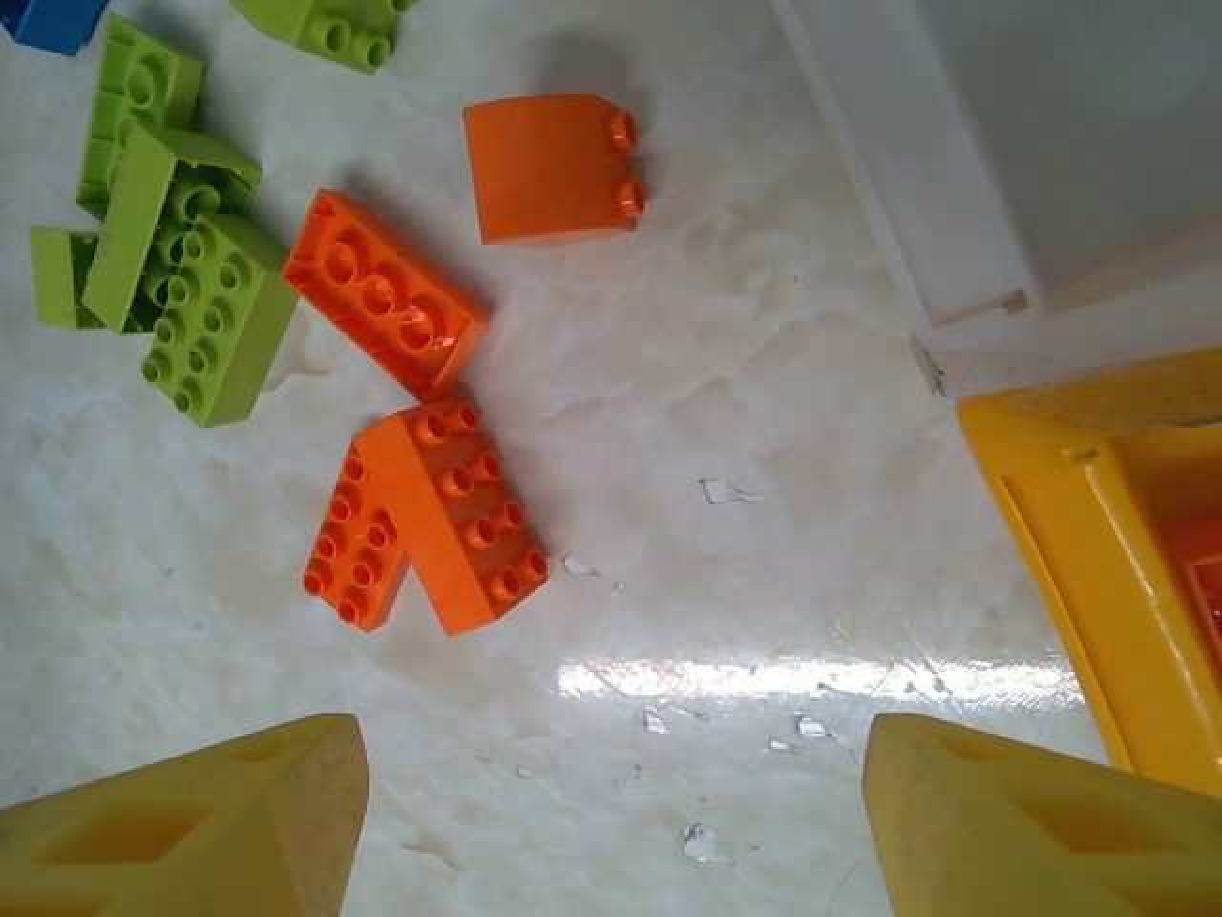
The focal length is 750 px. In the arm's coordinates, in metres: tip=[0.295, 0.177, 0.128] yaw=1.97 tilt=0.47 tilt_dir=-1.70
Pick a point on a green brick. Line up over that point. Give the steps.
Green brick: pixel (218, 333)
Where the gripper would land: (794, 509)
Offset right in the image ≈ -0.174 m
Offset up in the image ≈ 0.045 m
Image right, in the arm's axes = (cos(yaw), sin(yaw)) = (cos(1.97), sin(1.97)) = (-0.389, 0.921)
Image up, in the arm's axes = (-sin(yaw), cos(yaw)) = (-0.921, -0.389)
Move = offset right × image right + offset up × image up = -0.174 × (-0.389, 0.921) + 0.045 × (-0.921, -0.389) = (0.026, -0.178) m
New position = tip + move = (0.295, 0.177) + (0.026, -0.178) = (0.321, -0.001) m
Length of the move = √(0.026² + (-0.178)²) = 0.180 m
Lined up before the move (within 0.02 m)? 0.180 ≥ 0.02, so no
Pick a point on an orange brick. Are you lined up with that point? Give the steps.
Orange brick: pixel (554, 180)
Where the gripper would land: (794, 509)
Offset right in the image ≈ -0.055 m
Offset up in the image ≈ 0.083 m
Image right, in the arm's axes = (cos(yaw), sin(yaw)) = (cos(1.97), sin(1.97)) = (-0.389, 0.921)
Image up, in the arm's axes = (-sin(yaw), cos(yaw)) = (-0.921, -0.389)
Move = offset right × image right + offset up × image up = -0.055 × (-0.389, 0.921) + 0.083 × (-0.921, -0.389) = (-0.055, -0.083) m
New position = tip + move = (0.295, 0.177) + (-0.055, -0.083) = (0.240, 0.094) m
Length of the move = √((-0.055)² + (-0.083)²) = 0.100 m
Lined up (within 0.02 m)? 0.100 ≥ 0.02, so no
